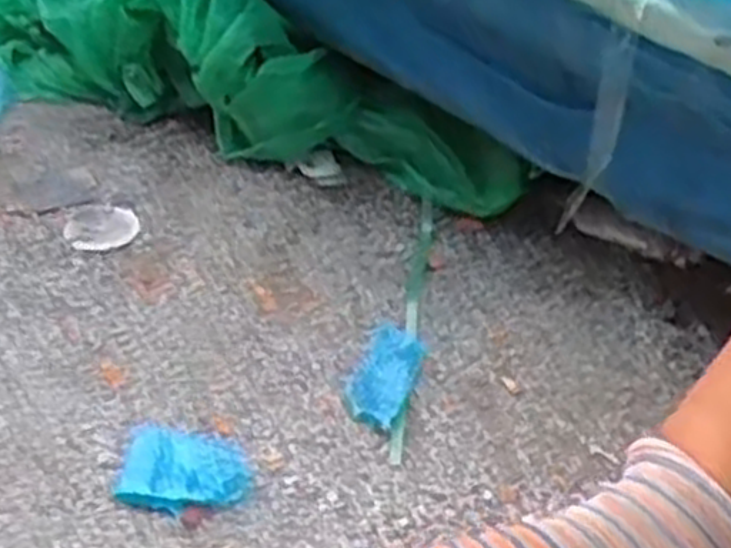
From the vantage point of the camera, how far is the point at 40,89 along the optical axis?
6.073 feet

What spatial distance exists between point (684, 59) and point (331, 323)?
0.61m

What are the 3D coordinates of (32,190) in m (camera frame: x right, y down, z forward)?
(-0.545, -0.137, 1.735)

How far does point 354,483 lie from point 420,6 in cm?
64.2

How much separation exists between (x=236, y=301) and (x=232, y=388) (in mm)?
183

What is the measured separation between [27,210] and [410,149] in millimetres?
636

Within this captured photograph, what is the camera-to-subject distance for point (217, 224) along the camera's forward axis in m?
1.71

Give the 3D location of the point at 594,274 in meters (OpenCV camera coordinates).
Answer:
(0.358, 0.001, 1.677)

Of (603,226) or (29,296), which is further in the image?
(603,226)

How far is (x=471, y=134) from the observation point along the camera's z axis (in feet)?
5.86

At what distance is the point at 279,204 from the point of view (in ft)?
5.80

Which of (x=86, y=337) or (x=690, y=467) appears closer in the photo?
(x=690, y=467)

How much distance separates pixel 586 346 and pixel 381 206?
0.43 meters

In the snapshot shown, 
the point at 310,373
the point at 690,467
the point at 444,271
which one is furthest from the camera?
the point at 444,271

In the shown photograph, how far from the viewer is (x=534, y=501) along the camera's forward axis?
1.36m

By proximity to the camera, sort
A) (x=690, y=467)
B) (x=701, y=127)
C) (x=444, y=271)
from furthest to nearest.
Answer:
(x=444, y=271), (x=701, y=127), (x=690, y=467)

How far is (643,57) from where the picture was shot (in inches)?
50.00

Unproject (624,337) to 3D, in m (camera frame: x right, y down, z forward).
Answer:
(0.380, 0.093, 1.572)

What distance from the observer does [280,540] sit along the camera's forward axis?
4.202 feet

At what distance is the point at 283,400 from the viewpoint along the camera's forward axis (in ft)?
4.76

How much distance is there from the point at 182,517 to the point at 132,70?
2.875 ft

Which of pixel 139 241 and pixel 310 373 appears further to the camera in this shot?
pixel 139 241

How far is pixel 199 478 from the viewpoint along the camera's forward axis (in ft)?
4.25
